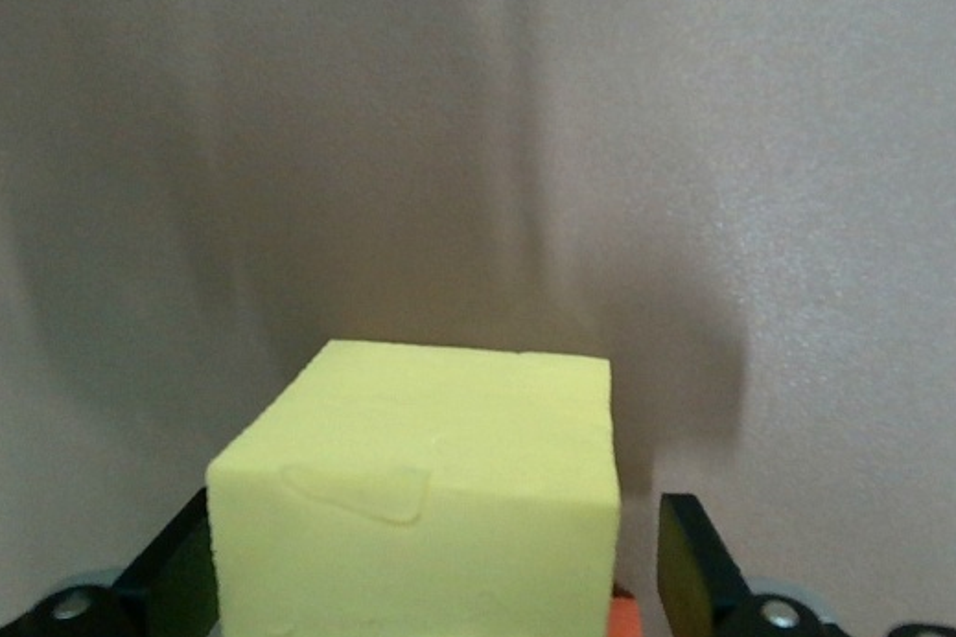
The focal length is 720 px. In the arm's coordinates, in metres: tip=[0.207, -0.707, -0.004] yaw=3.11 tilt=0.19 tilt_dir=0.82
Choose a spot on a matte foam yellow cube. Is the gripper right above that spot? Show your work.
Matte foam yellow cube: pixel (413, 510)
Going straight down, the gripper lands at: (454, 518)
Gap right in the picture: about 0.006 m, after correcting for the viewing angle (in raw pixels, the point is left of the landing spot)
Gap up in the picture: about 0.038 m
Picture right, in the arm's axes = (cos(yaw), sin(yaw)) = (cos(3.11), sin(3.11)) = (-1.000, 0.032)
Picture up, in the arm's axes = (-sin(yaw), cos(yaw)) = (-0.032, -1.000)
Move = gap right * picture right + gap up * picture up = 0.006 * (-1.000, 0.032) + 0.038 * (-0.032, -1.000) = (-0.007, -0.038) m
Target = tip + move = (0.207, -0.707) + (-0.007, -0.038) = (0.200, -0.745) m
Distance to move = sqrt((-0.007)^2 + (-0.038)^2) = 0.039 m
Lined up (within 0.02 m)? 0.039 >= 0.02, so no
